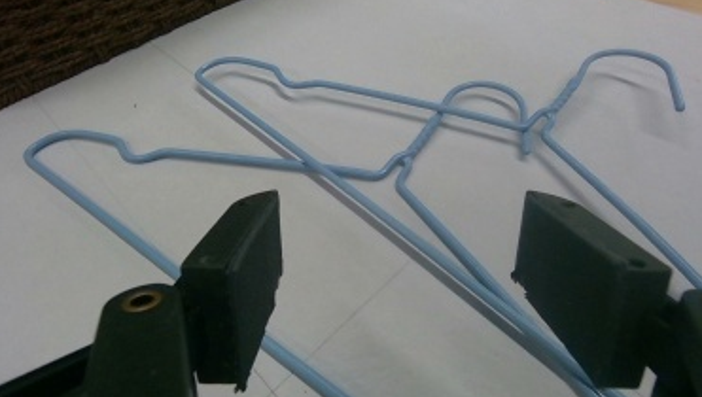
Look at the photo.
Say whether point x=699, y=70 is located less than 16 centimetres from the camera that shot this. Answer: no
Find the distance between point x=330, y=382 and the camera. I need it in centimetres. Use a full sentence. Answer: Along the camera's viewing axis, point x=330, y=382 is 15.7 centimetres out.
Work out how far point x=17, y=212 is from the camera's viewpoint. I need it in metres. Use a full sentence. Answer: Point x=17, y=212 lies at roughly 0.227 metres from the camera.
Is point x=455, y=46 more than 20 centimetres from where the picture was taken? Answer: yes
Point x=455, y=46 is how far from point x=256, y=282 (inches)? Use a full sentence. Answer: The actual distance between point x=256, y=282 and point x=455, y=46 is close to 10.6 inches.
